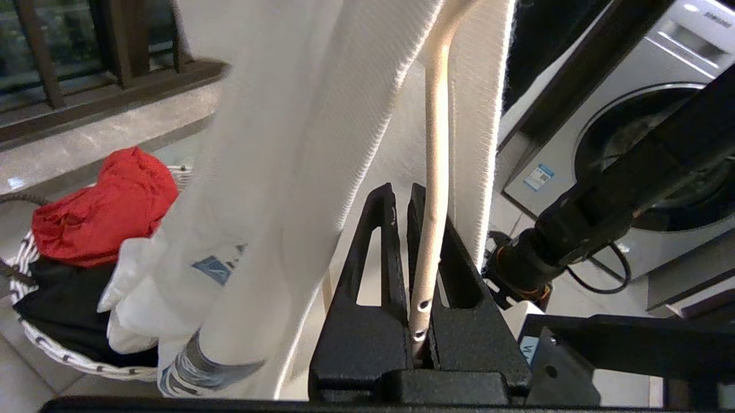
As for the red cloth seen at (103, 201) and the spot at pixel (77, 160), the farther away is the spot at pixel (77, 160).
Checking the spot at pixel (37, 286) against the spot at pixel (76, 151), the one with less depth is the spot at pixel (37, 286).
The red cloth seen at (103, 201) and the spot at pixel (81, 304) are 6.1 in apart.
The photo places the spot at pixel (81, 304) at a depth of 20.0 in.
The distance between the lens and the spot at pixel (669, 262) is 57.1 in.
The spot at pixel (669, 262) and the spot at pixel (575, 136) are 25.5 in apart.
